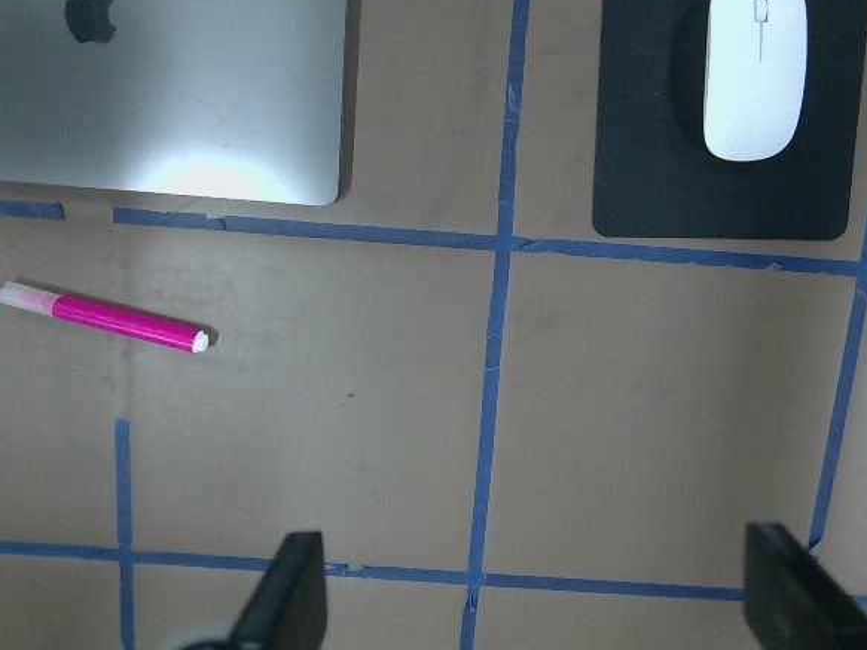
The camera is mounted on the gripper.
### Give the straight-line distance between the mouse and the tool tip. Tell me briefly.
Roughly 340 millimetres.

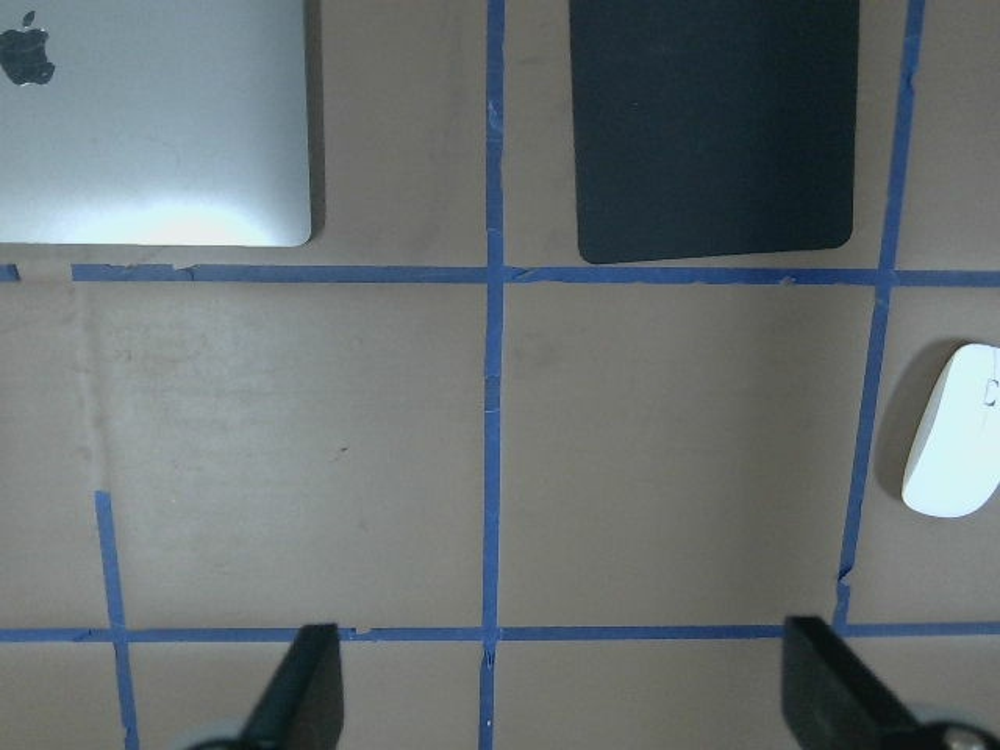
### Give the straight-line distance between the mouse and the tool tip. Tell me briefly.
Roughly 407 millimetres.

